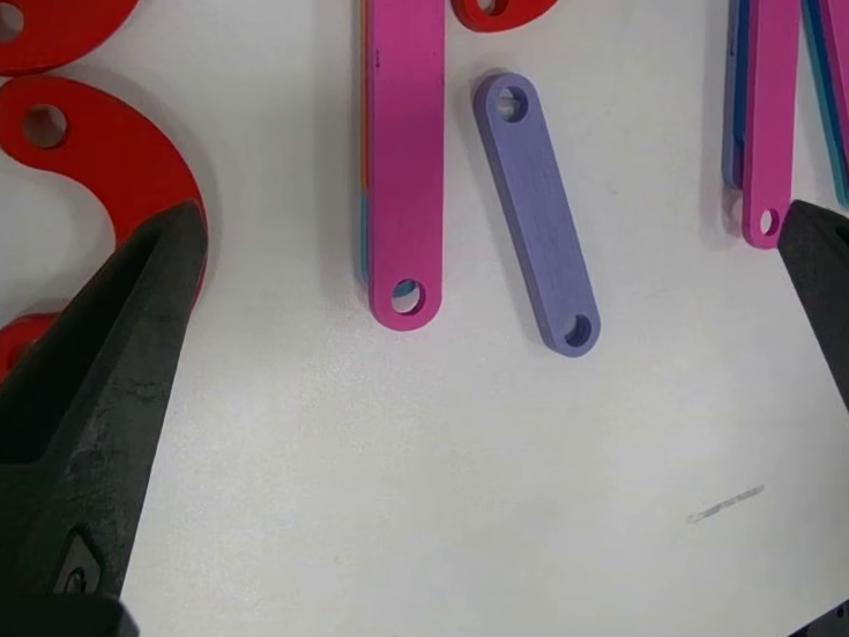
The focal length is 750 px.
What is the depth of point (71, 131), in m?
0.158
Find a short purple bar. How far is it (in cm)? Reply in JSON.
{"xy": [540, 210], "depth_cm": 21.4}
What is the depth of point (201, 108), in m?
0.176
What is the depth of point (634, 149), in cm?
23.6
